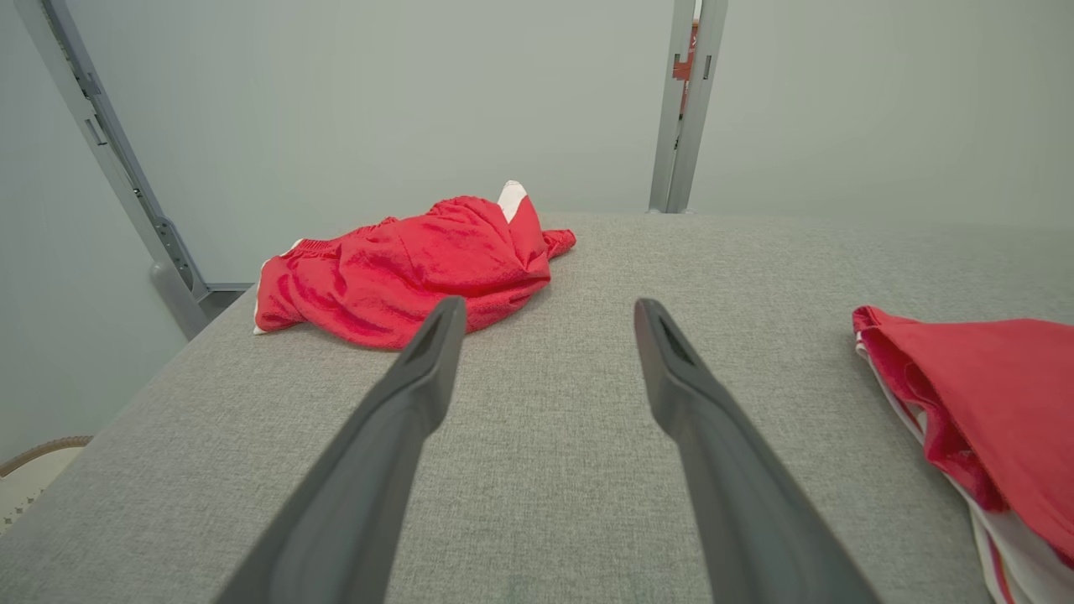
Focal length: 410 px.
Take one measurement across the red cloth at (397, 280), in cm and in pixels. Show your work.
Physical size ≈ 25.4 cm
Endpoints: (255, 316), (574, 236)
Apparent size = √((574 − 255)² + (316 − 236)²) = 329 px
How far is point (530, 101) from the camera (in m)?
0.68
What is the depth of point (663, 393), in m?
0.08
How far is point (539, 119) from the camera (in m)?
0.70
